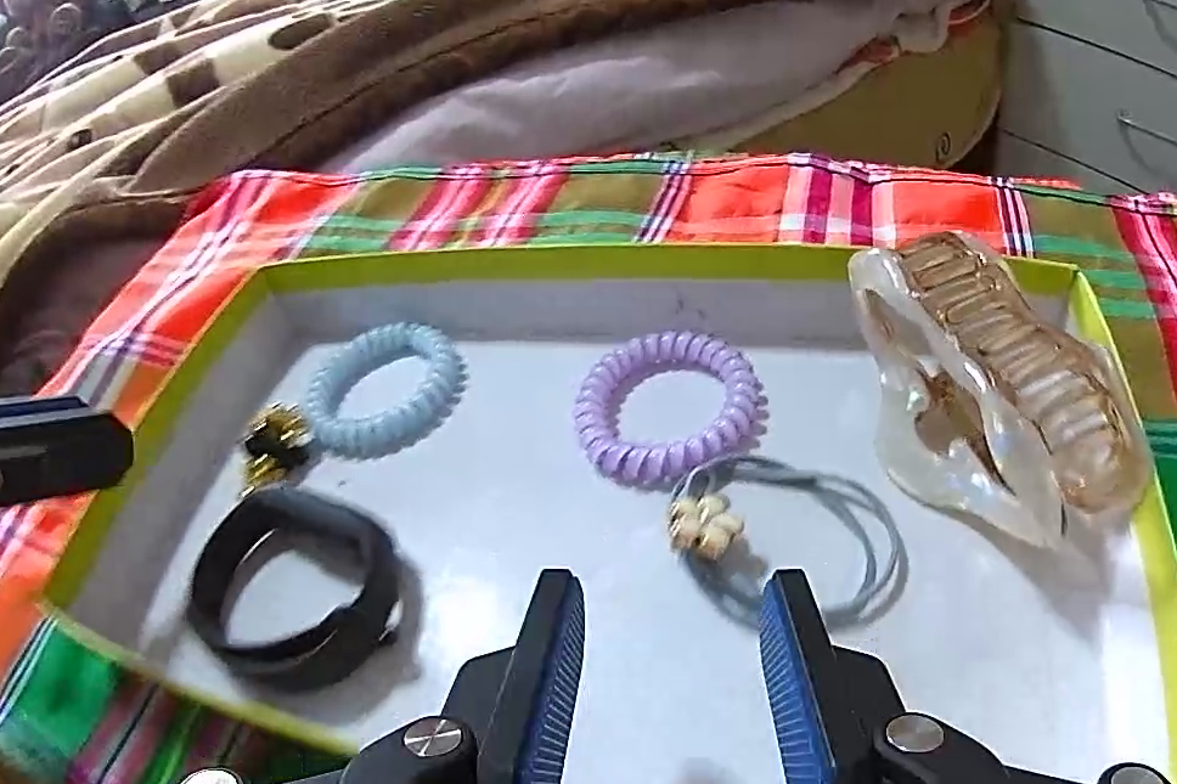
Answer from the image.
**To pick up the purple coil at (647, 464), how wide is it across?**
Approximately 2.0 in

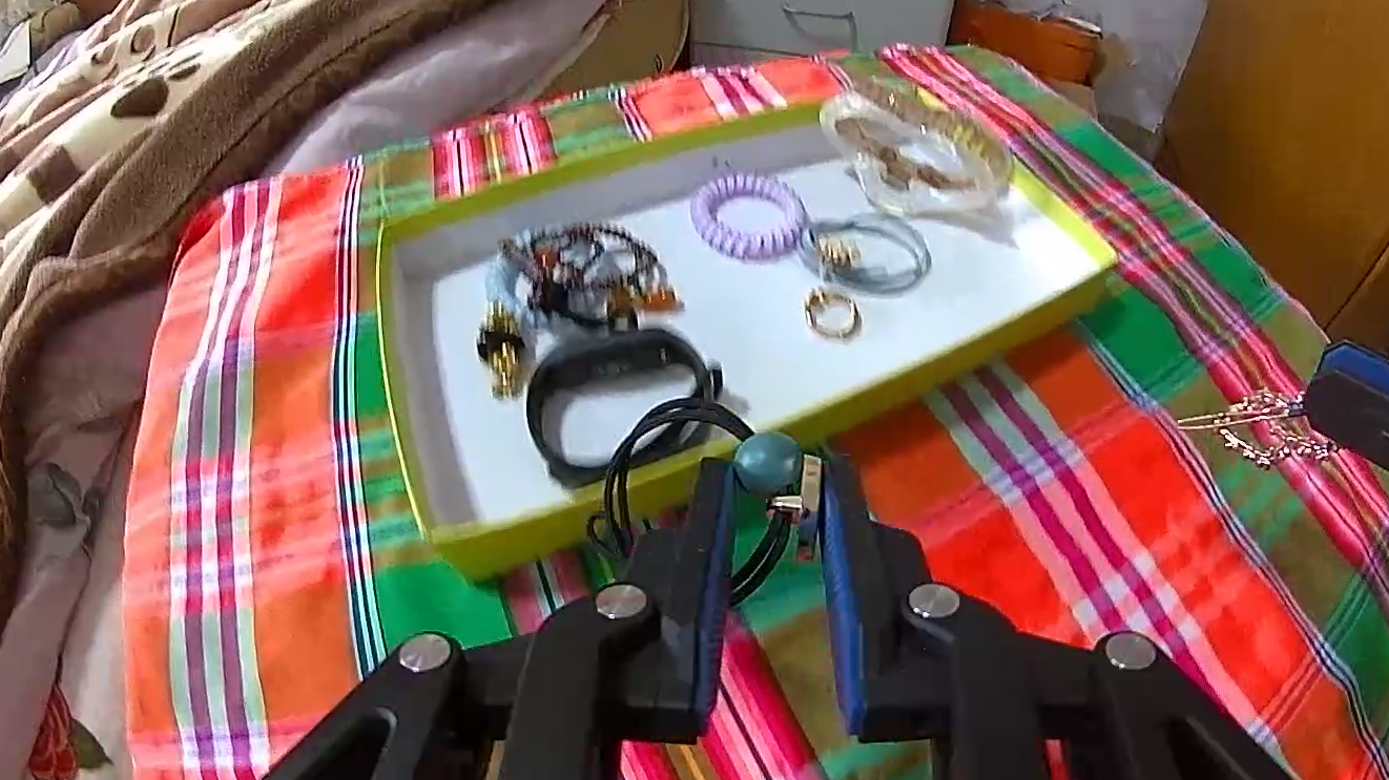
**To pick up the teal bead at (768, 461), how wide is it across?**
Approximately 0.5 in

